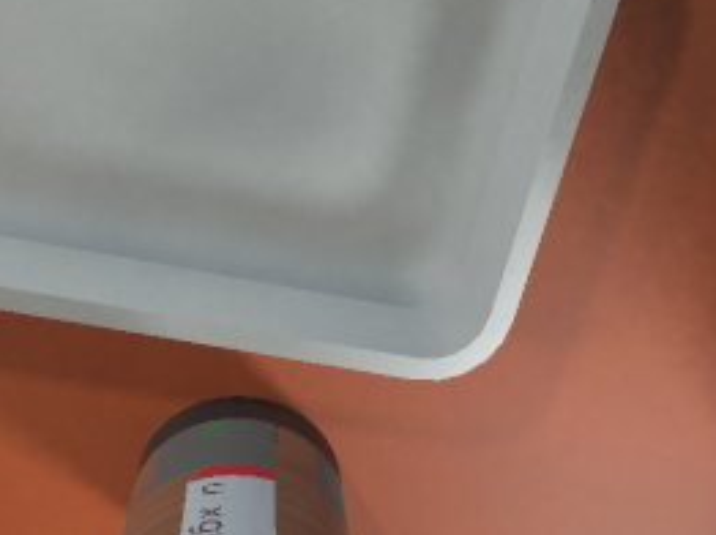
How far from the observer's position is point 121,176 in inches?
10.16

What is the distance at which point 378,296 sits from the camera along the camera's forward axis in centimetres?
27.9

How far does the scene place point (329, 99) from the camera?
0.257m

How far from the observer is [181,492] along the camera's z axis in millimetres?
241

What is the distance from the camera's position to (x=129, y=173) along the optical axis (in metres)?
0.258

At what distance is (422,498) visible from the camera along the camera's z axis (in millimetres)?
309

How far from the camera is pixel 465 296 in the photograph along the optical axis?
267mm

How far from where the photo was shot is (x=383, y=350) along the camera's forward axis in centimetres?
24.5

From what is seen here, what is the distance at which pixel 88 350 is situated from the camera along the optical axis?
27.9cm
